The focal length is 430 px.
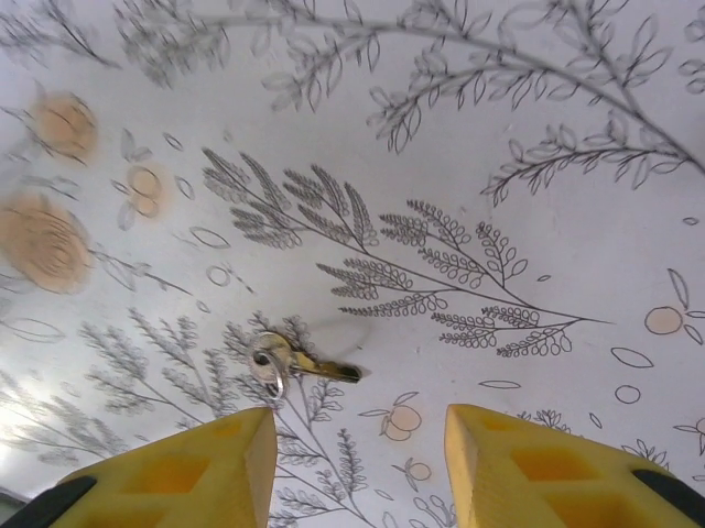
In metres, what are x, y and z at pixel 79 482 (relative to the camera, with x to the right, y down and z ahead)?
(-0.042, 0.033, 0.064)

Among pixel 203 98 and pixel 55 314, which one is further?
pixel 55 314

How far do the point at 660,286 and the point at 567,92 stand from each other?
0.173 feet

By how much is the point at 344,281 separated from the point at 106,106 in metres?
0.078

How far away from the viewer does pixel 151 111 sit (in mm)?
110

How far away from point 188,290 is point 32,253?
0.170 ft

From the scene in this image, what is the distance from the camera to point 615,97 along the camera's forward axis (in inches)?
3.66

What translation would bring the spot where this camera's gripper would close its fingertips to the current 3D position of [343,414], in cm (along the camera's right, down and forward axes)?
(-0.5, 1.1, 3.8)

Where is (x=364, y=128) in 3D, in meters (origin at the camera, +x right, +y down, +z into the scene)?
(0.002, -0.033, 0.103)

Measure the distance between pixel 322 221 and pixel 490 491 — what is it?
72mm

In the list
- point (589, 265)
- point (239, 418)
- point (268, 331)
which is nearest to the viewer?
point (239, 418)

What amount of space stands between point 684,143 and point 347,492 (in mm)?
136

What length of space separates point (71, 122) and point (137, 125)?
0.020 m

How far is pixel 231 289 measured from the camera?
124 mm

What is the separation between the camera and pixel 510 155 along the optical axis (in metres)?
0.100

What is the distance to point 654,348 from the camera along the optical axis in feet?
0.359

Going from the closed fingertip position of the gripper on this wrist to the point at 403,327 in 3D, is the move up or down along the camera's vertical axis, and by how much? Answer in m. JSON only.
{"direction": "up", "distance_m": 0.018}

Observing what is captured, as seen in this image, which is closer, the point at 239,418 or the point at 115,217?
the point at 239,418

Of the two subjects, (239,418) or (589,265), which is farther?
(589,265)

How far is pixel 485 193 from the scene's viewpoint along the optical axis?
0.104 metres

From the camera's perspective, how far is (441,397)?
12.4cm

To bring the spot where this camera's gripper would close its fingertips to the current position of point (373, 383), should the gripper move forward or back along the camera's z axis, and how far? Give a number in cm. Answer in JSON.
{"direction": "forward", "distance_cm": 3.3}

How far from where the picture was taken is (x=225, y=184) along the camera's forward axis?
11.4cm

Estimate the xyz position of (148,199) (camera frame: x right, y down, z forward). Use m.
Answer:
(-0.058, -0.018, 0.118)

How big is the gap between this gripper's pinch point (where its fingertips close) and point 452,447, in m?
0.019

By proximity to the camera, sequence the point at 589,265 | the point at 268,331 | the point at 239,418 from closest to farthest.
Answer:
1. the point at 239,418
2. the point at 589,265
3. the point at 268,331

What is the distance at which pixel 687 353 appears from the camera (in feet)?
0.356
